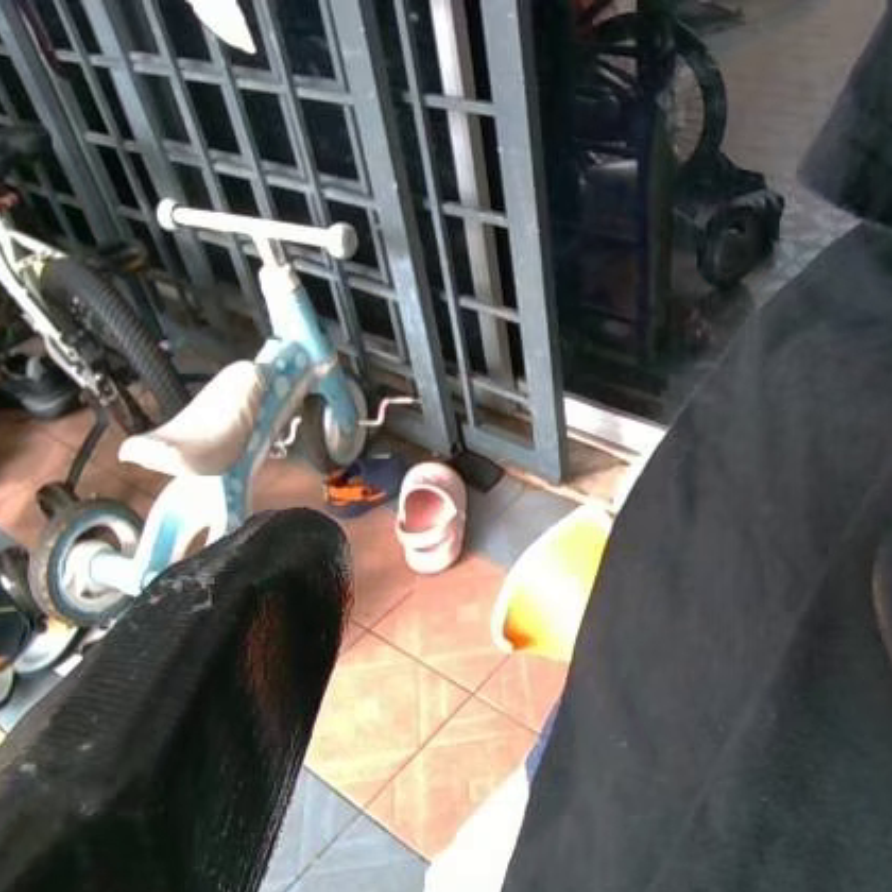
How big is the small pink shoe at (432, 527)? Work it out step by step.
Physical span ≈ 15.6 cm
Opposite edges: (432, 461), (432, 572)
Apparent span = 572 - 461 = 111 px
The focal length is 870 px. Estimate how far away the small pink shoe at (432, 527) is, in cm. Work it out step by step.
Depth = focal length · physical span / apparent span = 870 · 15.6 / 111 = 122.3 cm
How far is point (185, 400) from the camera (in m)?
1.18
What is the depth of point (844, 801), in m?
0.10
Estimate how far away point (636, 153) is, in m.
1.02
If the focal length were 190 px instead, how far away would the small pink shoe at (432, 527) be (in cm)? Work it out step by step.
Depth = focal length · physical span / apparent span = 190 · 15.6 / 111 = 26.7 cm
